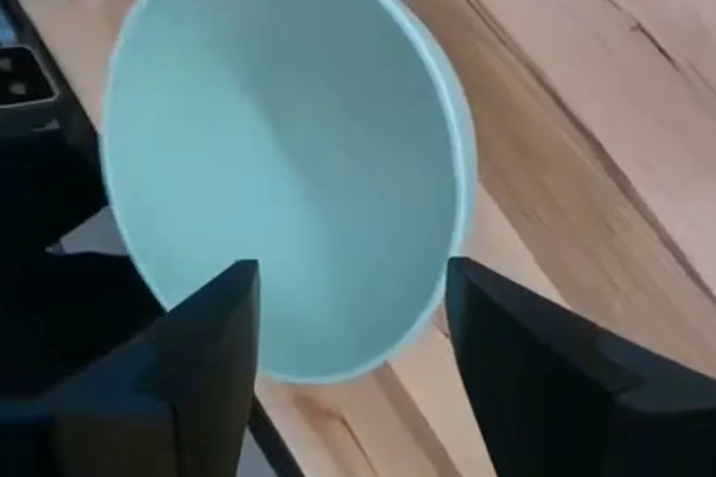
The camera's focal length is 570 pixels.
What left-right shift would put the TCP in line with the bowl at pixel column 286, row 150 (cm)? Tell me briefly.

About 2.0 centimeters to the left, I think.

If the end effector travels 35 centimeters straight along where it's pointed, does it stop short of the bowl at pixel column 286, row 150? (yes/no)

No

